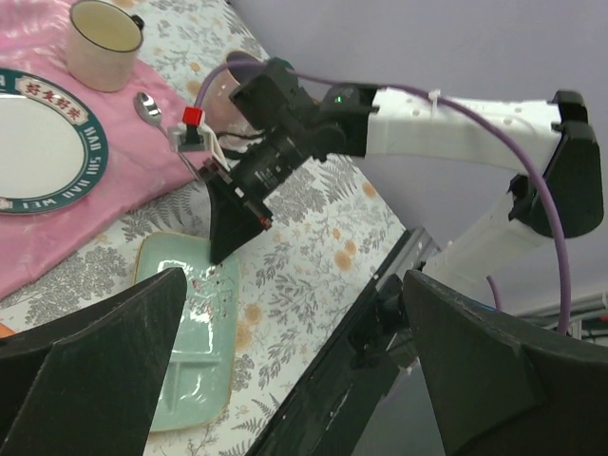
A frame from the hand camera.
Laterally, the pale green divided tray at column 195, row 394 lies away from the gripper tips by 117 mm left.
